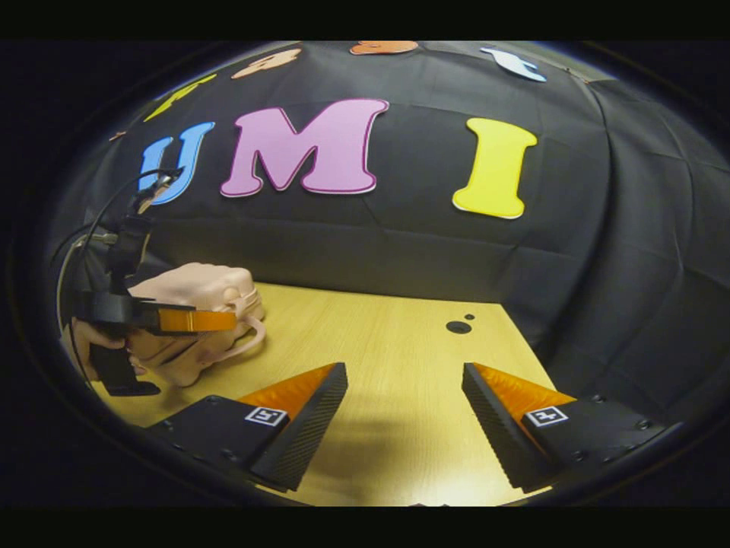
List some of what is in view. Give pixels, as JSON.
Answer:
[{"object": "suitcase", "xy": [199, 288]}]

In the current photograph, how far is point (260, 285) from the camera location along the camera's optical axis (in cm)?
61.5

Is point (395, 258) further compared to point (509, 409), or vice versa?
point (395, 258)

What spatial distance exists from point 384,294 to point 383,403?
35.0 cm

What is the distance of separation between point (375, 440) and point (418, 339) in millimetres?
245

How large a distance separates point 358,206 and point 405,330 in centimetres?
30.9

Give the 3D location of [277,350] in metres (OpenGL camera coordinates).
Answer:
(-0.160, -0.146, -0.361)

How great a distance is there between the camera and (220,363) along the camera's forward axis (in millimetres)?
301

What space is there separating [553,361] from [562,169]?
0.642 m

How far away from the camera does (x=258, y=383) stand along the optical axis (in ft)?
0.903

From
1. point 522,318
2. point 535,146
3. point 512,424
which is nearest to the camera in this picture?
point 512,424

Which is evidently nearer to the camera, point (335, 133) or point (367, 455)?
point (367, 455)

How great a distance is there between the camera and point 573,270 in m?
0.449

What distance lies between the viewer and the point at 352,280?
1.896 ft

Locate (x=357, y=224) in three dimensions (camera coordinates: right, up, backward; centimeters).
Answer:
(-2.0, 12.5, -50.2)

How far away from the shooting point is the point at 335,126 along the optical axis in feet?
1.253

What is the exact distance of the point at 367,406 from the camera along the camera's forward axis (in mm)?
254

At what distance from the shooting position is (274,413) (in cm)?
7.1
